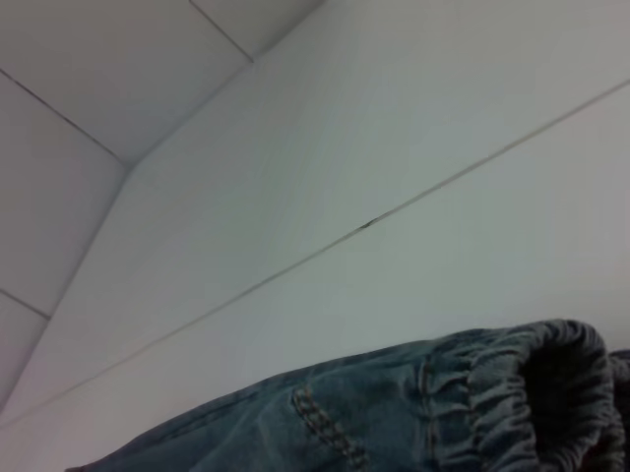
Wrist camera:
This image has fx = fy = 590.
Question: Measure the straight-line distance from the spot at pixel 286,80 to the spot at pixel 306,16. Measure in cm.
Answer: It's about 14.9 centimeters.

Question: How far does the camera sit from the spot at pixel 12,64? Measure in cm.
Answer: Approximately 101.0 centimeters.

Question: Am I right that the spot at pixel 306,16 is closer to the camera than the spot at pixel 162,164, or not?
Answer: Yes.

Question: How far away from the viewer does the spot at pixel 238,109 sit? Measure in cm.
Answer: It's 84.5 centimeters away.

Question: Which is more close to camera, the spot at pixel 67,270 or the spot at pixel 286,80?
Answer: It looks like the spot at pixel 286,80 is nearer.

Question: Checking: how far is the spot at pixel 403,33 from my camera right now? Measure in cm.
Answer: 58.0 centimeters from the camera.

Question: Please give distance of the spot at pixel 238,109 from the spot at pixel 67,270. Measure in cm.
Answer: Just about 41.7 centimeters.

